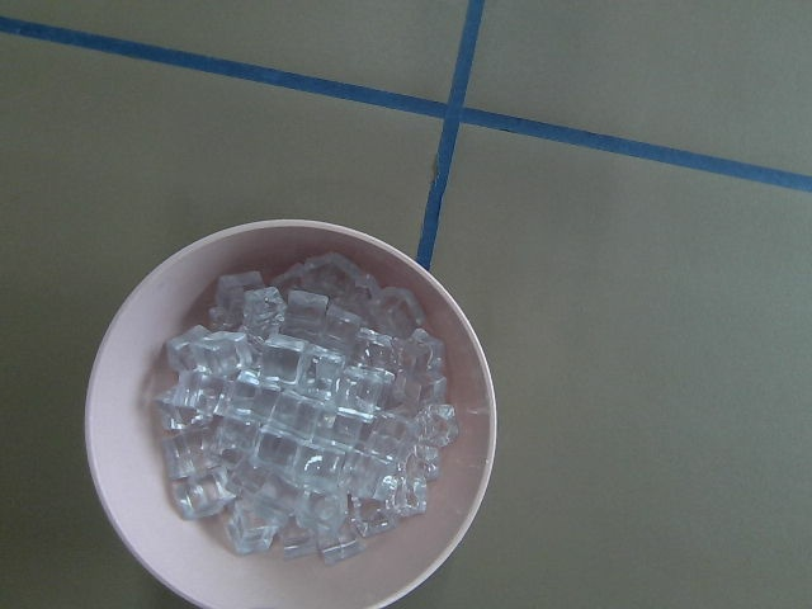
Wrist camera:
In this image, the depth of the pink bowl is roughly 0.313 meters.
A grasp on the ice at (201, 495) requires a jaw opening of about 0.028 meters.
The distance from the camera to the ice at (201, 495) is 0.335 meters.
